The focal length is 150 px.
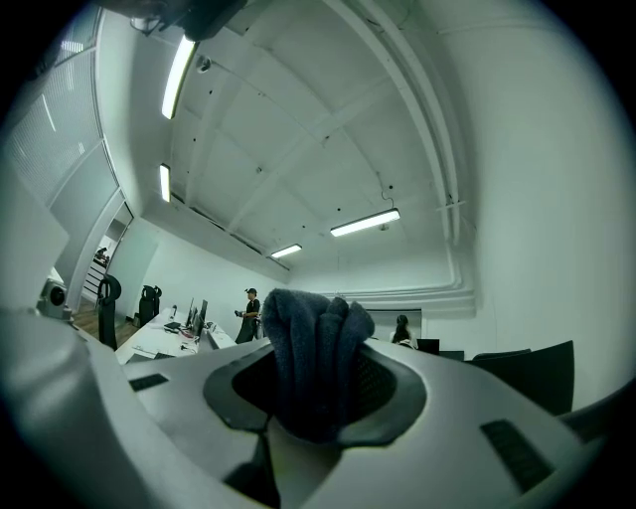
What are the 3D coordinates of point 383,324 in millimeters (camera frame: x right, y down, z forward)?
(1477, 1512, 3074)

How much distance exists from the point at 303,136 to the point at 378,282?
10.014 feet

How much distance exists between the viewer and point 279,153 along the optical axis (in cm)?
202.3

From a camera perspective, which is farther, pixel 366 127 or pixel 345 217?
pixel 345 217

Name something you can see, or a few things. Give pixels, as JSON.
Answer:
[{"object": "cloth", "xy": [313, 337]}]

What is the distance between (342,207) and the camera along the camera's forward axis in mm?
2832

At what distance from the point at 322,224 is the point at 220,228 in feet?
10.764

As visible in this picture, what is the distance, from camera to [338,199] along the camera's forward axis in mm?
2685

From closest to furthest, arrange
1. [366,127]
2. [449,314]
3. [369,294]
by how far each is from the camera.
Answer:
[366,127]
[449,314]
[369,294]

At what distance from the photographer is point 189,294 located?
318.9 cm

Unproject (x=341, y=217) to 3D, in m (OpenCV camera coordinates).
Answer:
(0.499, -0.857, 3.087)

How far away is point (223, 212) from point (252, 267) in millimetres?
2020

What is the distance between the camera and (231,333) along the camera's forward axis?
375.4 centimetres

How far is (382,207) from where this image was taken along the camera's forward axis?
8.501ft

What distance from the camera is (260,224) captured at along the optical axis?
3.834 metres

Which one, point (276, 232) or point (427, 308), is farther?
point (276, 232)

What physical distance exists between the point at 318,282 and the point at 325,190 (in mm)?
2711

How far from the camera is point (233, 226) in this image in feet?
12.795
